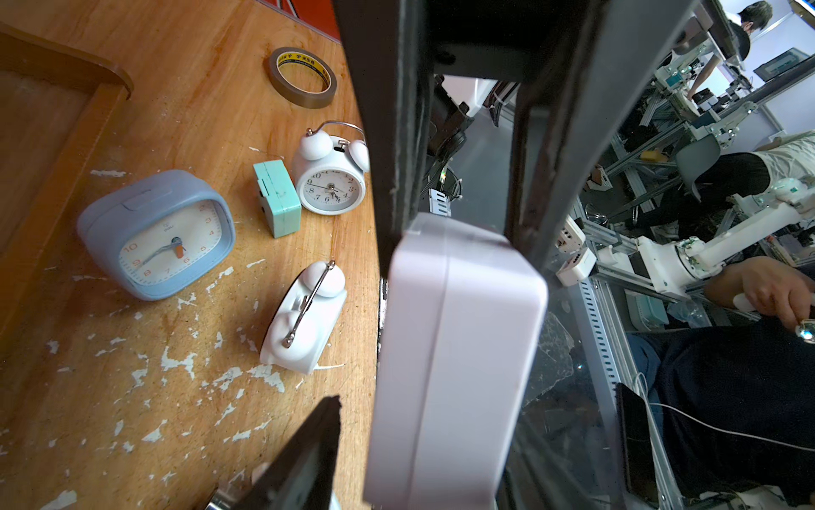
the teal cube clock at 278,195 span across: 3.7 centimeters
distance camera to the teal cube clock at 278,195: 29.4 centimeters
